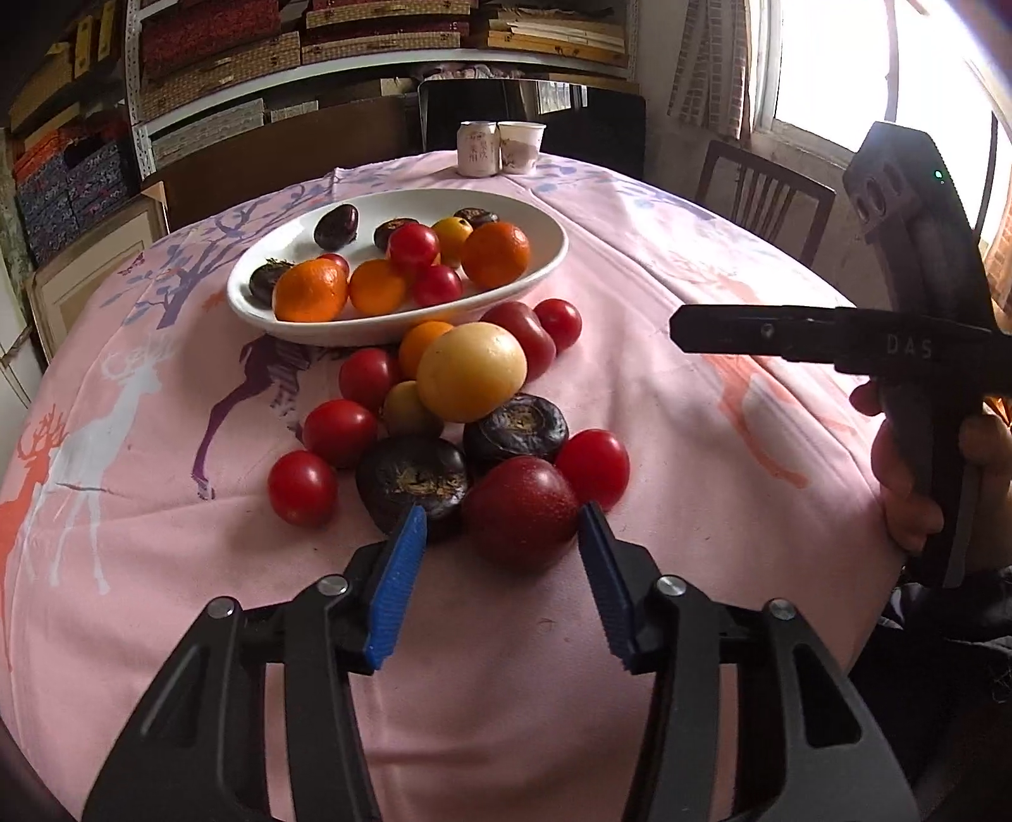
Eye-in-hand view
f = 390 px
distance camera to the yellow fruit seen at (472, 369): 0.14 metres
the yellow fruit seen at (472, 369) width across: 0.04 metres
the dark purple fruit seen at (339, 226) to the yellow fruit seen at (472, 369) straight line: 0.24 metres
